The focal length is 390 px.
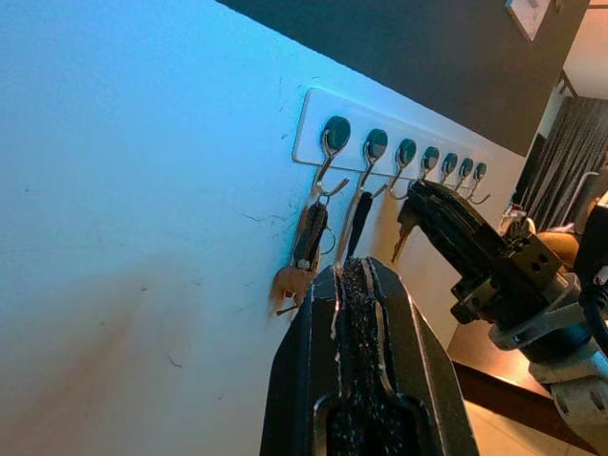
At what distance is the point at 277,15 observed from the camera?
0.556ft

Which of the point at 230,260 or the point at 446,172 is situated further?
the point at 446,172

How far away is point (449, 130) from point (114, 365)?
11.17 inches

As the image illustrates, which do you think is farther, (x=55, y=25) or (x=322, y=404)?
(x=55, y=25)

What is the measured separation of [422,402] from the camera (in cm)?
6.4

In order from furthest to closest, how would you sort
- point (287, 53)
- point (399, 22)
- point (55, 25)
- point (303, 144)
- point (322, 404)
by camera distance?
point (399, 22)
point (303, 144)
point (287, 53)
point (55, 25)
point (322, 404)

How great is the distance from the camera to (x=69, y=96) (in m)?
0.120

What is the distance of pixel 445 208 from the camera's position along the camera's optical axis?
0.864 feet

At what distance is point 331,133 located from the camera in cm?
21.0

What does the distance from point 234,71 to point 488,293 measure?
19.7cm

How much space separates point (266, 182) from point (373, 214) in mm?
100

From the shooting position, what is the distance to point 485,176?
1.352 ft

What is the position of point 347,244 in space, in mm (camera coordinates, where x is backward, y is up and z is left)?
(-259, -11, -29)

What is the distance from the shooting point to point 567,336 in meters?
0.230

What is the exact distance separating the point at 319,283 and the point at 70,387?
123 millimetres

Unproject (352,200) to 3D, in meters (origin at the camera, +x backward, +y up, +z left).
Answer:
(-0.247, 0.018, -0.031)

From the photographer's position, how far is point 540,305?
0.759ft

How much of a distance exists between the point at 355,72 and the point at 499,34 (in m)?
0.192

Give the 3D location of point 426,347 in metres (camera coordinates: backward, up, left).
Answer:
(-0.074, -0.023, -0.023)

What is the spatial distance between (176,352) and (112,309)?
1.67 inches

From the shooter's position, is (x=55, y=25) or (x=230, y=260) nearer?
(x=55, y=25)

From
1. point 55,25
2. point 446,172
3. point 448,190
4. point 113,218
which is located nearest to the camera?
point 55,25

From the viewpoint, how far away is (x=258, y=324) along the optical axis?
0.218m
